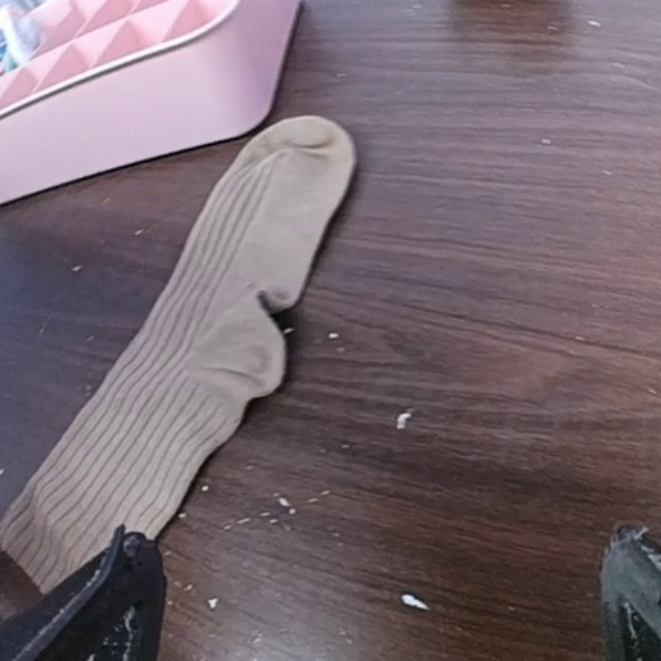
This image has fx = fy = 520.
Prompt: Estimate the left/right move needed to align the gripper with the tan-brown sock at pixel 205,354.
Response: 7.7 centimetres to the left

Prompt: Measured only along the gripper's pointing direction, how far away from the fingertips is the tan-brown sock at pixel 205,354?
Response: about 13.1 centimetres

Prompt: How far should I advance the hand so its fingertips are level with the pink tray at pixel 161,55?
Response: about 21.2 centimetres

